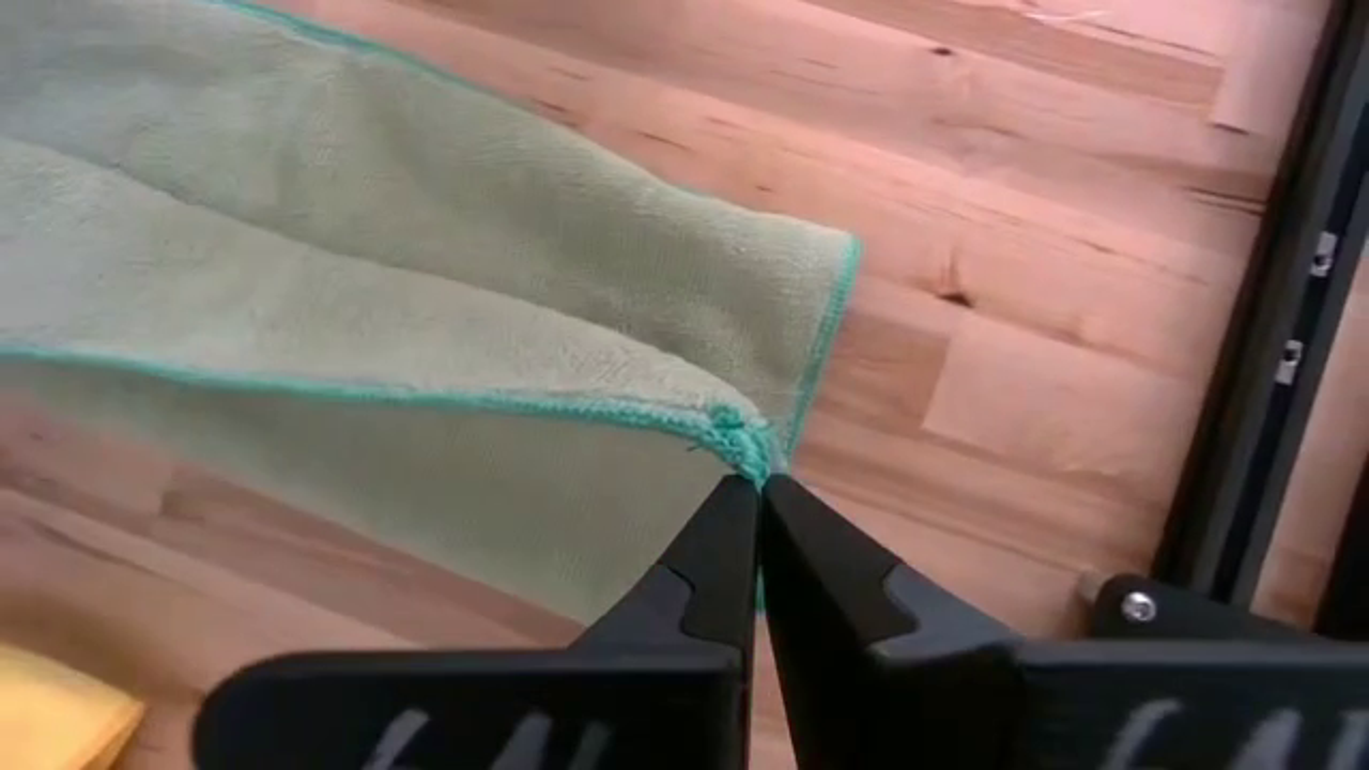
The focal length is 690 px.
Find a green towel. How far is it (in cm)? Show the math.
Pixel: (354, 287)
Opposite edges: (289, 499), (457, 82)
Size in pixels = sqrt((457 - 289)**2 + (499 - 82)**2) = 450 px
Physical size ~ 16.9 cm
Depth = focal length * physical size / size in pixels = 690 * 16.9 / 450 = 25.9 cm
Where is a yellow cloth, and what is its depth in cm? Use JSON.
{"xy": [69, 717], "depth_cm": 22.9}
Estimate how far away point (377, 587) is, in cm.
25.2
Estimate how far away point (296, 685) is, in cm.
3.4
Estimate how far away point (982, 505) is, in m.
0.239
